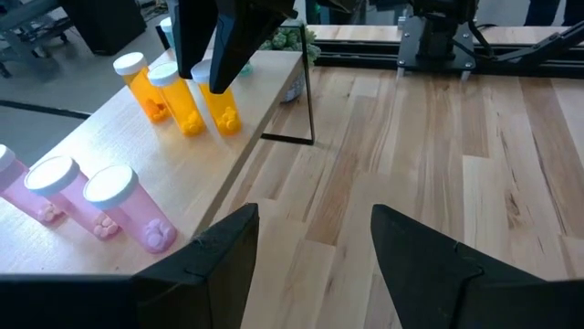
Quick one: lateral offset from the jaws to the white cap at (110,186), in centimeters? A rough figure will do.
left: 11 cm

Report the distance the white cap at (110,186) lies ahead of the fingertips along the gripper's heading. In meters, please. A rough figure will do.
0.05 m

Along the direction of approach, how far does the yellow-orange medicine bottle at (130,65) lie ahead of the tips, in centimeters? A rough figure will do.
17 cm

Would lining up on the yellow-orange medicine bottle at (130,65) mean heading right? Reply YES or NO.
NO

